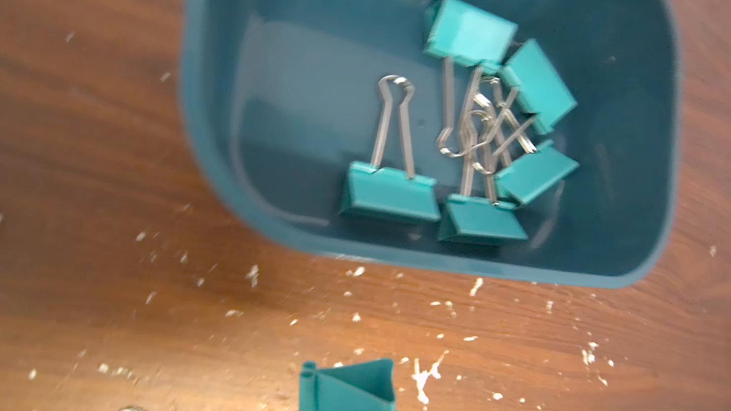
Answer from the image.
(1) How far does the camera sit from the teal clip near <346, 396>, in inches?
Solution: 3.3
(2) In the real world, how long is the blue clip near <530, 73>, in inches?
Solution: 2.0
